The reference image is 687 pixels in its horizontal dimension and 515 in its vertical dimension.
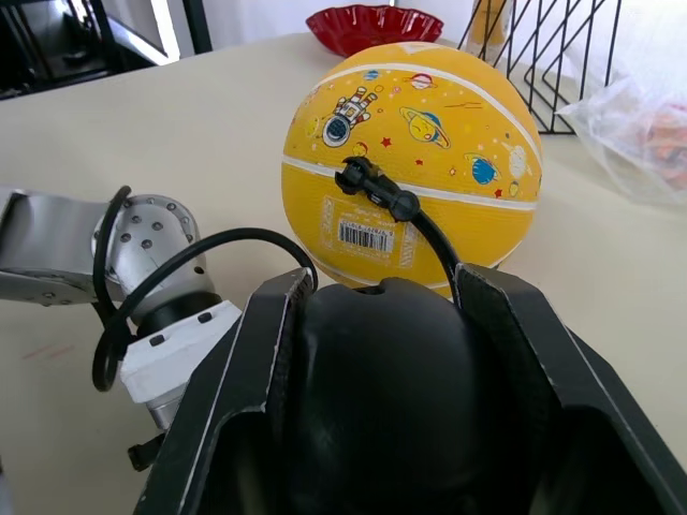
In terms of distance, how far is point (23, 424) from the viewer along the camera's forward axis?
10.16 inches

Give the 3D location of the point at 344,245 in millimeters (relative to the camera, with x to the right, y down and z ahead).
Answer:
(0, -5, 242)

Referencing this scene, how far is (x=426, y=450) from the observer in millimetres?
62

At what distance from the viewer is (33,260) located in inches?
9.19

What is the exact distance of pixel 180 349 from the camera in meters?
0.179

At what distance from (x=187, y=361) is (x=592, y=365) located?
0.160 m

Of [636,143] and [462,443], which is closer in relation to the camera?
[462,443]

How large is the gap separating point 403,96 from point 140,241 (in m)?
0.170

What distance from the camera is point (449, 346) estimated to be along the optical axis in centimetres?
7.2

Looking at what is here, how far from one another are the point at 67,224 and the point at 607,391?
27.6 centimetres

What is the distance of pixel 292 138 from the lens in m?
0.257

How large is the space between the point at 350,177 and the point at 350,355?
0.479 ft

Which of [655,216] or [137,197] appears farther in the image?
[655,216]

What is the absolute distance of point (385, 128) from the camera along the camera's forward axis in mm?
218

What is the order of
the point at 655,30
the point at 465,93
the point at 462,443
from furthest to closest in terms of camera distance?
the point at 655,30 → the point at 465,93 → the point at 462,443

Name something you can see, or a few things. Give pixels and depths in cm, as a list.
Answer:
- black hose fitting (376, 186): 20.3 cm
- black knob handle (376, 376): 6.7 cm

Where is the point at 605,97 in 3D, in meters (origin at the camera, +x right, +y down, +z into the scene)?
(0.306, -0.183, 0.485)

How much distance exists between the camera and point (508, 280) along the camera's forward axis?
0.258 ft
